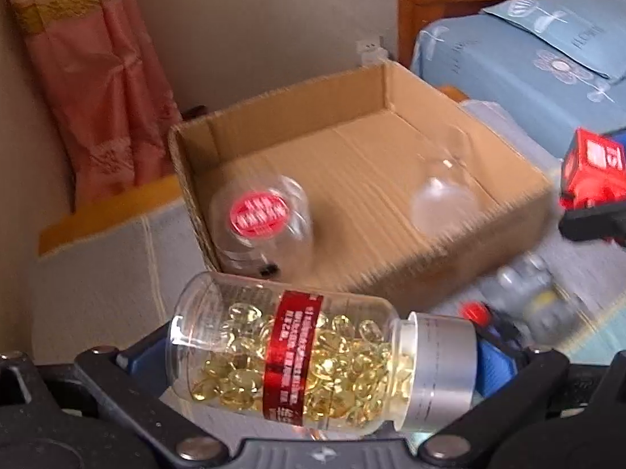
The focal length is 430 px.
What distance is the cardboard box from the camera at? (in centimetres) 45.7
What depth would a depth sensor at the camera report for the red label @ (292, 338)? (in centimetres) 11.2
How wide is the red label @ (292, 338) from the gripper's point of view? (in centimetres) 1.1
